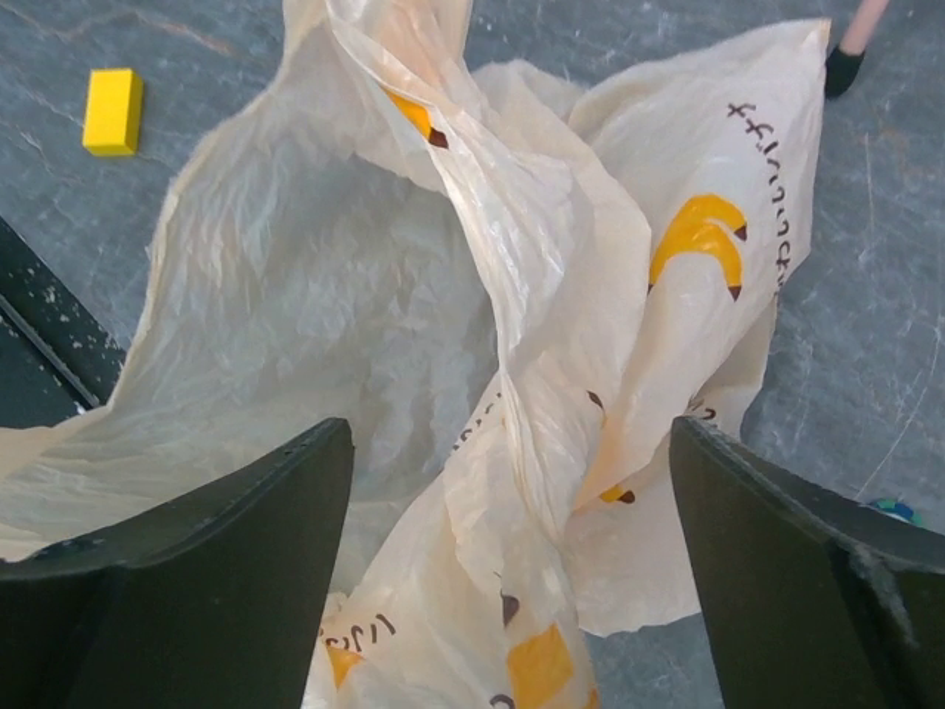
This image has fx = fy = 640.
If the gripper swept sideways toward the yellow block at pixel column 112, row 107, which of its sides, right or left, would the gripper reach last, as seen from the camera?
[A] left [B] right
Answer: A
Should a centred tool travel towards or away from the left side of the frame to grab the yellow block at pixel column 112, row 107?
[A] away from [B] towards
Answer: B
